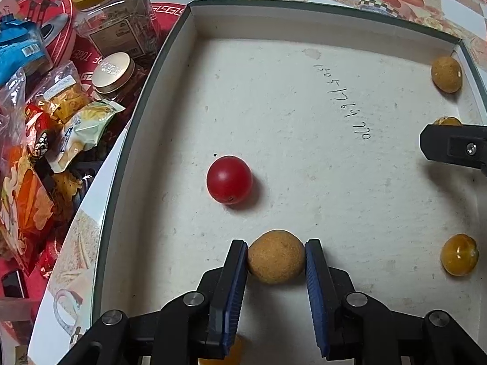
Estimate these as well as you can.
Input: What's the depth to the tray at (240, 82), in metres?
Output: It's about 0.168 m away.
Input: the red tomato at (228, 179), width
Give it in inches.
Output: It's about 0.9 in across.
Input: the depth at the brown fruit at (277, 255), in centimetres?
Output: 10.8 cm.
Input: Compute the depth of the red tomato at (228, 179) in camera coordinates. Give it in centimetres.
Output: The depth is 12.3 cm.
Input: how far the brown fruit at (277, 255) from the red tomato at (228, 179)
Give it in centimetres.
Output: 4.1 cm
